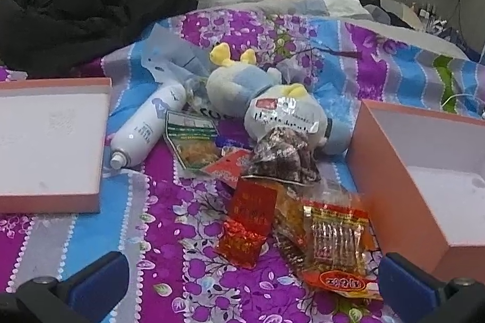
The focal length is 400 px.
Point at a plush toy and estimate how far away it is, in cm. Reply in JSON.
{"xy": [250, 93], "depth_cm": 64.7}
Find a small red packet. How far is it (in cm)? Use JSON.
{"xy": [248, 225], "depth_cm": 46.5}
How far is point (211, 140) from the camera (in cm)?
64.7
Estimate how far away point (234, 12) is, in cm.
87.0
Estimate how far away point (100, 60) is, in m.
0.75
